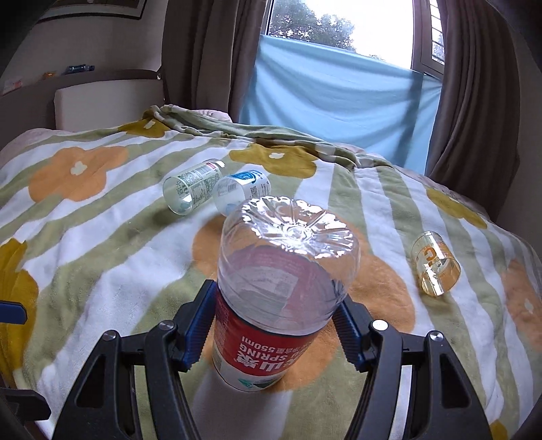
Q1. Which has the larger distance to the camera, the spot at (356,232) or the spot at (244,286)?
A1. spot at (356,232)

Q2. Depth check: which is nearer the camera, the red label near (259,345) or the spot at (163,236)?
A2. red label near (259,345)

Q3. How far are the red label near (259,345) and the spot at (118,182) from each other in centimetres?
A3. 44.5

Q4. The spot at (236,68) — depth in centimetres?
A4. 79.5

